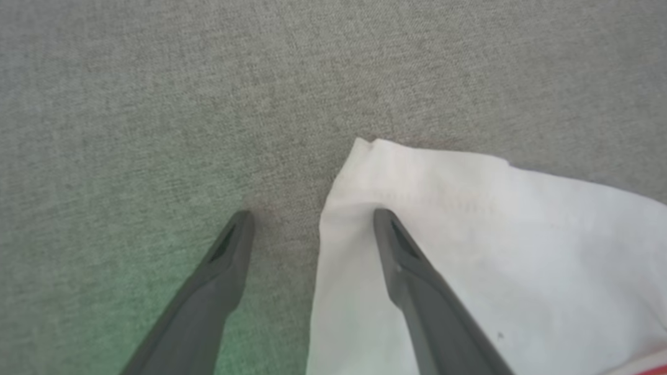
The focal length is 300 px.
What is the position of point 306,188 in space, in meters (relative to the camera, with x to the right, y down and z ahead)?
(-0.009, 0.000, 0.101)

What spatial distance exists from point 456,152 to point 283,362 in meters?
0.09

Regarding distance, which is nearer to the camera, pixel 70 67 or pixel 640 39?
pixel 70 67

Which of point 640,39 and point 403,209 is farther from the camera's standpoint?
point 640,39

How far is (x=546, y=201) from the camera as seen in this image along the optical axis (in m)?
0.11

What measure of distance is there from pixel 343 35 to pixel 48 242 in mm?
117

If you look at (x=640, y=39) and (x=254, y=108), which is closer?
(x=254, y=108)

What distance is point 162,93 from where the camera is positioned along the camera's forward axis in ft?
0.31

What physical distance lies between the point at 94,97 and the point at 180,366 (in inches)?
3.41

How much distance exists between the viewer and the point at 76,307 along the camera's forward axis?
0.08m

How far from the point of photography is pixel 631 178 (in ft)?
0.40

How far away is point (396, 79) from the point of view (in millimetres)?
110

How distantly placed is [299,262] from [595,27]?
0.510 ft

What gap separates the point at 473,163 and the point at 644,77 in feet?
0.33

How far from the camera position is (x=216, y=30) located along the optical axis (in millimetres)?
101

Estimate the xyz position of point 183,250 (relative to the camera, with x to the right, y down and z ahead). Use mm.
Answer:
(-47, 19, 92)

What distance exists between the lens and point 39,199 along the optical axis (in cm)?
8.6

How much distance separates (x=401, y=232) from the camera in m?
0.09

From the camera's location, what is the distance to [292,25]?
0.348 feet

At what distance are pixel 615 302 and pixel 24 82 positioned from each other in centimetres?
21.3

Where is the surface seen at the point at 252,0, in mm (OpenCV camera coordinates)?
(-28, -66, 105)
